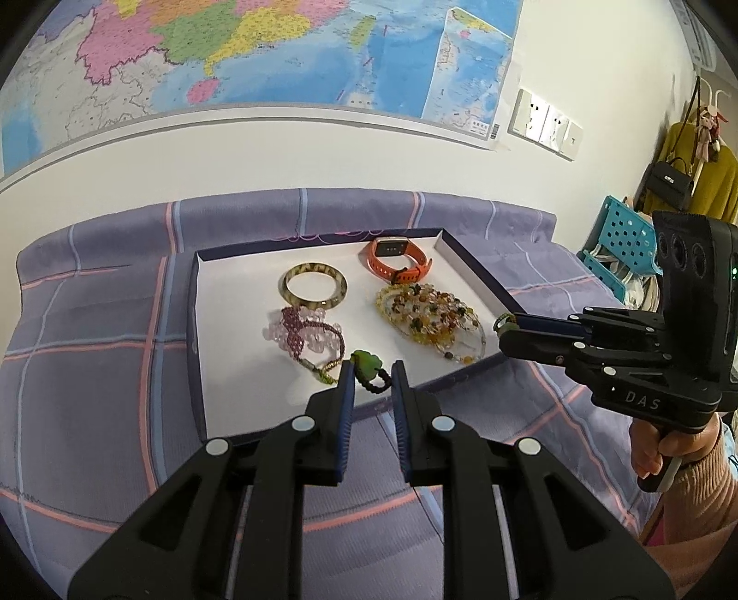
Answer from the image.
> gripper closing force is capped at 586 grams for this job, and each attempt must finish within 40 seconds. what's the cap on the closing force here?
586 grams
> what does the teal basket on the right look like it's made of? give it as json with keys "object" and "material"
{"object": "teal basket", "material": "plastic"}
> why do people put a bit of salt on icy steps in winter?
salt lowers the freezing point of water, so the ice melts and the steps get less slippery.
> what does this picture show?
it shows two black grippers around a shallow white box of bracelets on a striped purple-grey cloth, with a map on the wall behind.
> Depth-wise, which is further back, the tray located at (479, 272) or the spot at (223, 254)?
tray located at (479, 272)
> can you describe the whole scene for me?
a black gripper reaches over a shallow white box holding bracelets and an orange wristband, set on a purple-grey cloth with pink and blue stripes. a second black gripper marked das is held by a hand on the right. behind them there's a colourful map on a white wall, with some sockets or switches, a teal basket and hanging clothes and bags off to the right.
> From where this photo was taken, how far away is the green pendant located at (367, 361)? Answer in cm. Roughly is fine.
13
